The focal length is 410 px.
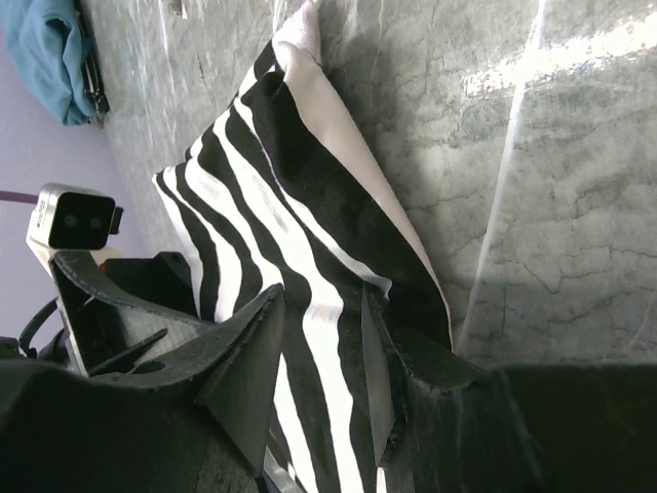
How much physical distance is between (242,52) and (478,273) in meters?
0.145

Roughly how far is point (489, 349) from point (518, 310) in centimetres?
1.9

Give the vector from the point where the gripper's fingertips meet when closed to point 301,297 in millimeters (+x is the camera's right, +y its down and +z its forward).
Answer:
(-10, 4, 25)

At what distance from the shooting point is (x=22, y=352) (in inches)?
10.88

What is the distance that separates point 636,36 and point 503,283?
2.35 inches

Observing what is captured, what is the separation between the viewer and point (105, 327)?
24.0 centimetres

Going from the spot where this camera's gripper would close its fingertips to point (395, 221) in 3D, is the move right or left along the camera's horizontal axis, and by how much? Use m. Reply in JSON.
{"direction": "right", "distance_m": 0.023}

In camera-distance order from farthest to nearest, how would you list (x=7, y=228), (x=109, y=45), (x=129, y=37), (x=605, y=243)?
1. (x=7, y=228)
2. (x=109, y=45)
3. (x=129, y=37)
4. (x=605, y=243)

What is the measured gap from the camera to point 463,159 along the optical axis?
0.340 feet

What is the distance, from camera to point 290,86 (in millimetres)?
126

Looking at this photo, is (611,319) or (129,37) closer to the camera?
(611,319)

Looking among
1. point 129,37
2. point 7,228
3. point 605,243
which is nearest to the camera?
point 605,243

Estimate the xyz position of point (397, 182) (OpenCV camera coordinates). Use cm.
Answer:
(1.9, -1.9, 12.6)

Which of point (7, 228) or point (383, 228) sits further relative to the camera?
point (7, 228)

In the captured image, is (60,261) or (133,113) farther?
(133,113)

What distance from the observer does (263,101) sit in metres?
0.132

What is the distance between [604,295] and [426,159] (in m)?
0.055

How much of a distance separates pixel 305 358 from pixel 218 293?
88mm

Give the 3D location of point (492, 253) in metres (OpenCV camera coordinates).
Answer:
(0.041, 0.002, 0.105)

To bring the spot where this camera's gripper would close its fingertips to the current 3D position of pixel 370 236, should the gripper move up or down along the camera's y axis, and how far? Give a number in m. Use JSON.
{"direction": "up", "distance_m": 0.021}

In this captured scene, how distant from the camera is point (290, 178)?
135 millimetres

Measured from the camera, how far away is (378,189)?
12.4 centimetres

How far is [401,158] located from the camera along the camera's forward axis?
12.2 cm

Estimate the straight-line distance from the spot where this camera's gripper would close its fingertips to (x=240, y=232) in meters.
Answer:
0.071

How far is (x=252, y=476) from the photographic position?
0.328 ft

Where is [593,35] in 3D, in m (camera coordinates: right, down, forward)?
(0.046, -0.038, 0.072)

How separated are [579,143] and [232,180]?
0.478 ft
